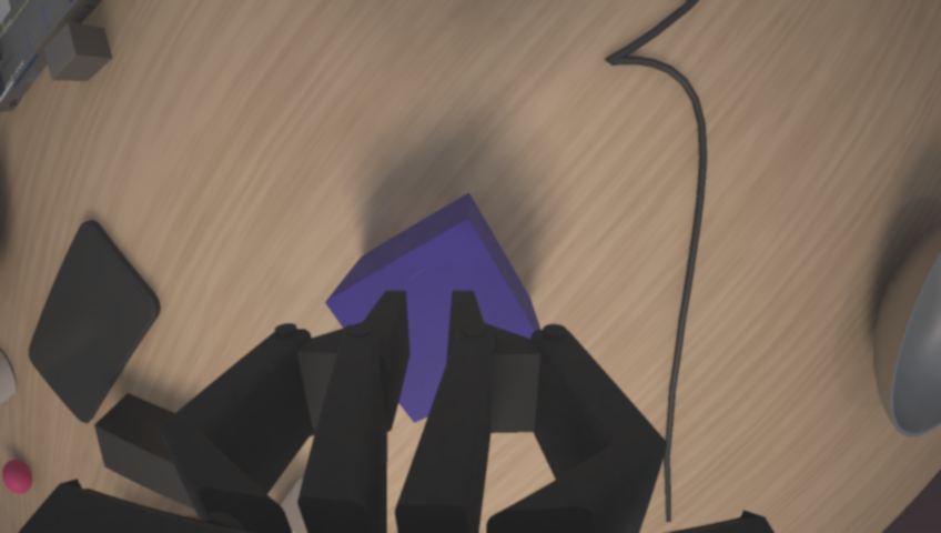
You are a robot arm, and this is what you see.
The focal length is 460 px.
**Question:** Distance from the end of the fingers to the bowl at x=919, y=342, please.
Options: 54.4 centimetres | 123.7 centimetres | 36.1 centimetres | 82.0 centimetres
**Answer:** 36.1 centimetres

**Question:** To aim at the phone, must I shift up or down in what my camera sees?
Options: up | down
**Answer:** down

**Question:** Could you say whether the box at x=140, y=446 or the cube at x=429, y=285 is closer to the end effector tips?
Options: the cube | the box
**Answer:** the cube

